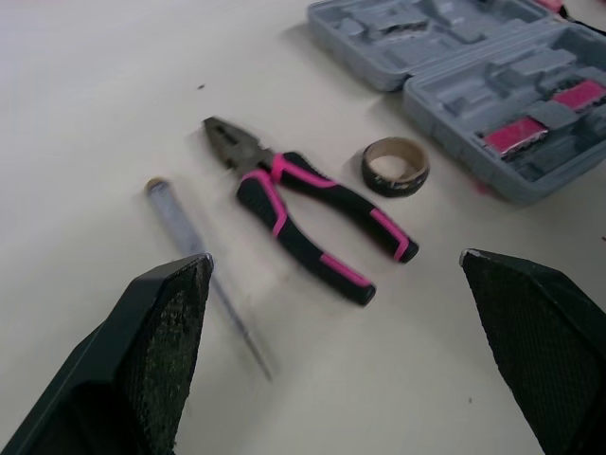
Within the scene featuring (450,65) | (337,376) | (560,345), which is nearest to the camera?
(560,345)

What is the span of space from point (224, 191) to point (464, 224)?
141 millimetres

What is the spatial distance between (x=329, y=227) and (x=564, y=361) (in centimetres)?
15.1

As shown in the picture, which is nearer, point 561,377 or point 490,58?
point 561,377

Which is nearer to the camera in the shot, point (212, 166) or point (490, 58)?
point (212, 166)

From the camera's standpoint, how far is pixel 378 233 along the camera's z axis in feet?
0.64

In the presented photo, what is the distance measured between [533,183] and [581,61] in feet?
0.58

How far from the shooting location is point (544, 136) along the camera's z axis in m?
0.24

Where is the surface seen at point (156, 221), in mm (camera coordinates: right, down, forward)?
(-84, -4, 202)

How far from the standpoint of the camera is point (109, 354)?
0.189 ft

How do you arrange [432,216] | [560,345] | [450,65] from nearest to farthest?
1. [560,345]
2. [432,216]
3. [450,65]

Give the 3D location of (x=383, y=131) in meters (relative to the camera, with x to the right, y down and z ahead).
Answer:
(0.051, -0.067, 0.255)

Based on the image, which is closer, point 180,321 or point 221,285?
point 180,321

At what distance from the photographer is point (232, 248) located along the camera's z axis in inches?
7.74

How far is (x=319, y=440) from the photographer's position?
149mm

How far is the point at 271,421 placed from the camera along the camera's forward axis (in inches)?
5.95

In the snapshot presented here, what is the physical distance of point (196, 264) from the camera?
3.65 inches

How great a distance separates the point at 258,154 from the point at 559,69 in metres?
0.26

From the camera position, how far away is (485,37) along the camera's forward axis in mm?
322

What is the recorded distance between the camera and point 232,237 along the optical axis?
201mm

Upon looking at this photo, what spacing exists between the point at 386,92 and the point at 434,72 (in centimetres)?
3.6

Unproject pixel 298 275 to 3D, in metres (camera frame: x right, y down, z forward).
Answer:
(-0.006, 0.024, 0.191)
